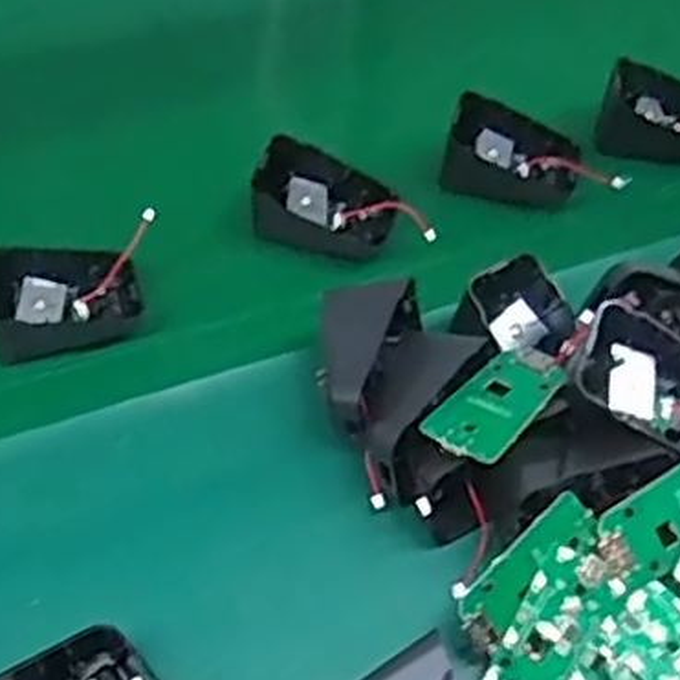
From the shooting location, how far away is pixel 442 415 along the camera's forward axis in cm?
39.7

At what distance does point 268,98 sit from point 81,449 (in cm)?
61.0

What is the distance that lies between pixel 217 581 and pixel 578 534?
135 millimetres

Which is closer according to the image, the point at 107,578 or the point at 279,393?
the point at 107,578

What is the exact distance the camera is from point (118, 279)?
47.2 cm

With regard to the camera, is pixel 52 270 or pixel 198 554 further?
pixel 52 270

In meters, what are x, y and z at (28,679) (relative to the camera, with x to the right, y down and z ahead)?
(-0.105, 0.114, 0.351)

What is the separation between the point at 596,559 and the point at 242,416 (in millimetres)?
149

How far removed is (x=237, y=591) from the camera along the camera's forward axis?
39.4 cm

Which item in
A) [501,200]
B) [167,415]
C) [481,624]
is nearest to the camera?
[481,624]

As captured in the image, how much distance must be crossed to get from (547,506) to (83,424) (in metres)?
0.190

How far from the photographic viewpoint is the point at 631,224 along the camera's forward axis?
1.739 ft

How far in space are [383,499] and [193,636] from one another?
8.8 cm

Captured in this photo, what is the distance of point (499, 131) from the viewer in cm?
53.8

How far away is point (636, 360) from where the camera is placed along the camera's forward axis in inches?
16.84

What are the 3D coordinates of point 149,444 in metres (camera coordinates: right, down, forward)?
(-0.078, 0.043, 0.425)

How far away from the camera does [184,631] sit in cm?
38.3

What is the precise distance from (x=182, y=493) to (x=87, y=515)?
0.038 meters

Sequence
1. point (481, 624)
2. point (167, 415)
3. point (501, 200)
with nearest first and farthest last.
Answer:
point (481, 624)
point (167, 415)
point (501, 200)

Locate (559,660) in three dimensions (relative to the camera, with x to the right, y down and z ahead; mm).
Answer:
(77, 112, 375)

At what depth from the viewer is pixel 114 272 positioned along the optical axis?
0.466 metres

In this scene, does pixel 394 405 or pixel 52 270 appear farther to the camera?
pixel 52 270

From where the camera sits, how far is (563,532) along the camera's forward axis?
0.384m
